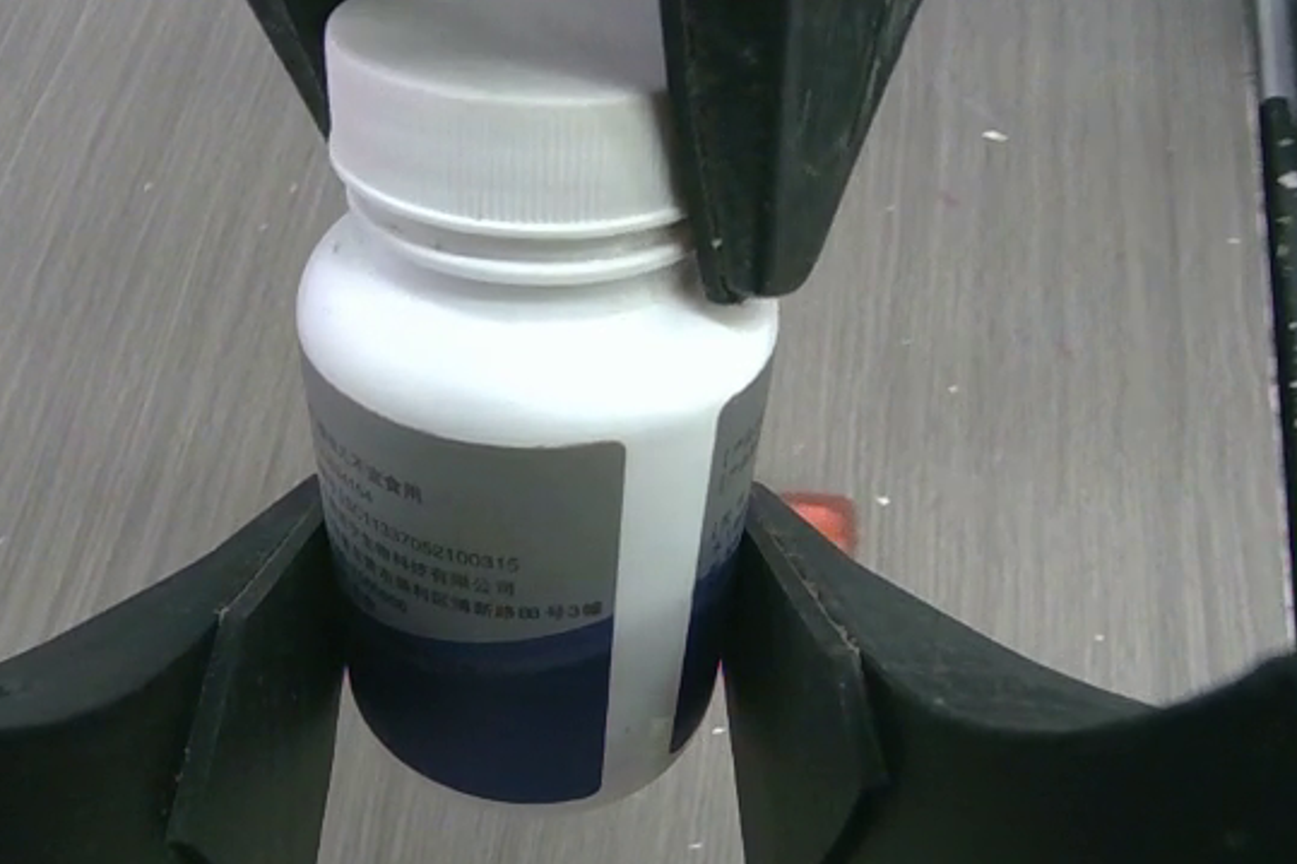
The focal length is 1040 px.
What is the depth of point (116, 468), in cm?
38.6
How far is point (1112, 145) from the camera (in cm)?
40.1
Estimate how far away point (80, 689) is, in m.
0.072
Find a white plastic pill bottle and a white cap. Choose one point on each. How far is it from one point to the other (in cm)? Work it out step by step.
White plastic pill bottle: pixel (537, 386), depth ≈ 9.0 cm
White cap: pixel (494, 56), depth ≈ 8.5 cm
Offset across the image ≈ 2.7 cm
Depth offset = 9.0 − 8.5 = 0.5 cm
Distance = √(offset across the image² + depth offset²) = √(2.7² + 0.5²) = 2.7 cm
